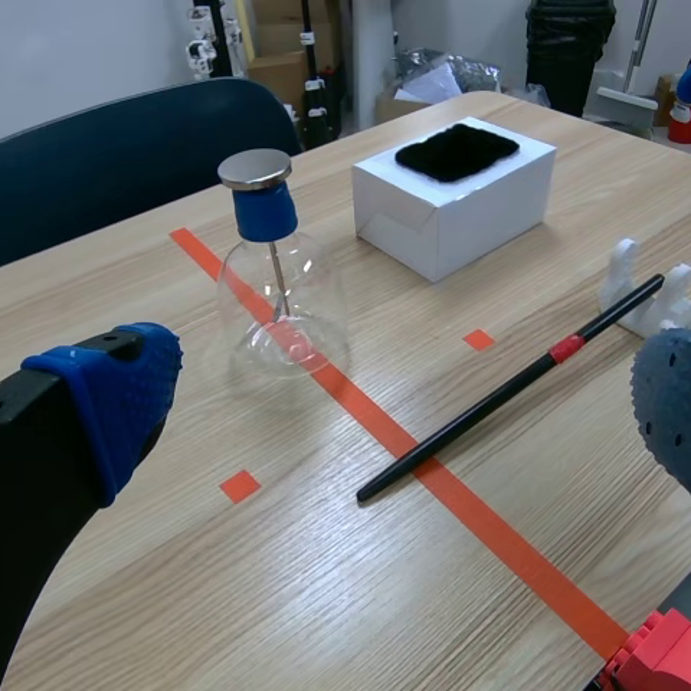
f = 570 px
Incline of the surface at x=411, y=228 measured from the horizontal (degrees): 89
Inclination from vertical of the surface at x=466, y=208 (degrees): 1
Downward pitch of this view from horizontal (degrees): 42
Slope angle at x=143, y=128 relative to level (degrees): 54
